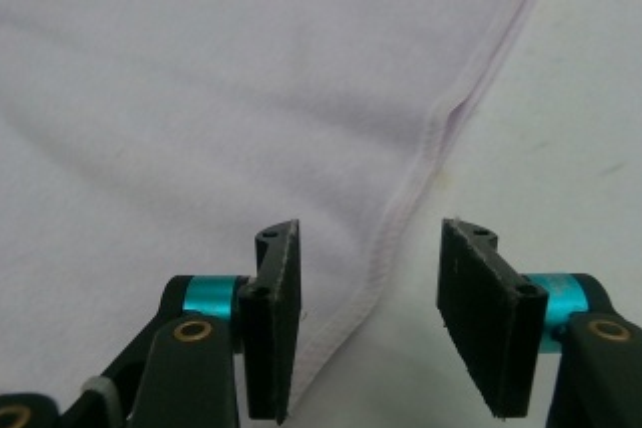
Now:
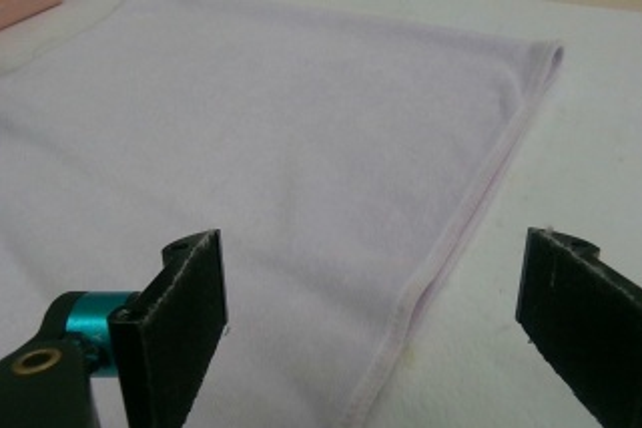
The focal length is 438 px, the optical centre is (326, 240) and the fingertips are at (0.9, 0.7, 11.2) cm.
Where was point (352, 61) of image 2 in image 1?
out of view
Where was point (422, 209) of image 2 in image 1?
[445, 42]
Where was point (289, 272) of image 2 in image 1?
[309, 109]
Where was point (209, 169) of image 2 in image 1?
[212, 29]
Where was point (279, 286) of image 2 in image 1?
[299, 123]
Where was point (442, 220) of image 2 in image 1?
[468, 49]
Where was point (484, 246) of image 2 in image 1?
[516, 70]
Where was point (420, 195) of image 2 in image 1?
[442, 30]
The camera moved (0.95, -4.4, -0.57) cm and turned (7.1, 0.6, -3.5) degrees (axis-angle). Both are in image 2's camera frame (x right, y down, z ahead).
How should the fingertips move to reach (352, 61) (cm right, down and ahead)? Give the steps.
In image 1: out of view, so can't triangulate
Depth ≈ 29.8 cm
Right of the camera = (x − centre x) × depth ÷ focal length = (352 − 326) × 29.8 ÷ 438 = 1.8 cm
Down from the camera = (y − centre y) × depth ÷ focal length = (61 − 240) × 29.8 ÷ 438 = -12.2 cm
From the fingertips = (right, down, depth) − fingertips = (1.8, -12.2, 29.8) − (0.9, 0.7, 11.2) = (0.9, -12.9, 18.6) cm
Between the fingers? no
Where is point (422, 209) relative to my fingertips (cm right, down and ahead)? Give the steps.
In image 1: (445, 42)
Lens distortion: small
With the camera's turn undone = (445, 42) rotated by (-7.1, -0.6, 3.5) degrees = (445, 112)
Disparity in y = 112 − 209 = -97 px
Pixels from centre = 112 − 240 = -128 px
Depth = (focal length × move down − pixels from centre × move ahead) ÷ disparity = (438 × (-4.4) − (-128) × (-0.57)) ÷ (-97) = (-1927.2 − 72.96) ÷ (-97) = -2000.16 ÷ (-97) = 20.6 cm
Right of the camera = (x − centre x) × depth ÷ focal length = (422 − 326) × 20.6 ÷ 438 = 4.5 cm
Down from the camera = (y − centre y) × depth ÷ focal length = (209 − 240) × 20.6 ÷ 438 = -1.5 cm
From the fingertips = (right, down, depth) − fingertips = (4.5, -1.5, 20.6) − (0.9, 0.7, 11.2) = (3.6, -2.2, 9.4) cm
Between the fingers? no
